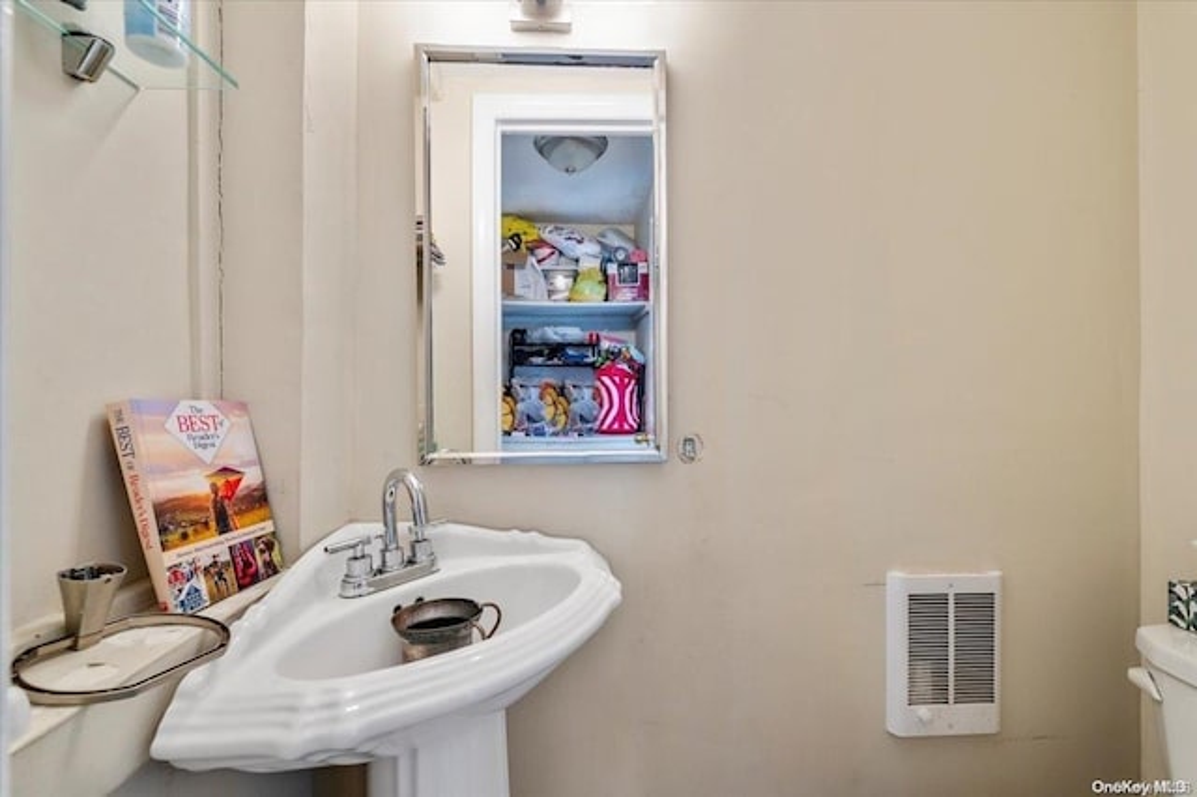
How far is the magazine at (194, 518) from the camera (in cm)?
69.7
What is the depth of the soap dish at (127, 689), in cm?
50.6
